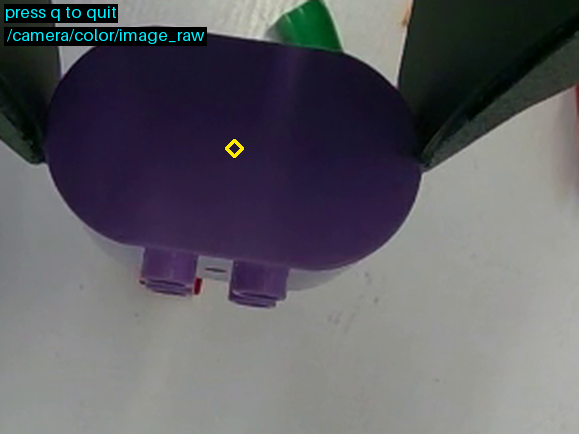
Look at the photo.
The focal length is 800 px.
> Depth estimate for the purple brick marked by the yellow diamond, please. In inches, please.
5.2 in
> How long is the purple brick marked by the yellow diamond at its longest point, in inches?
2.4 in
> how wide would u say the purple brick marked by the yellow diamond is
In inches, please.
1.5 in
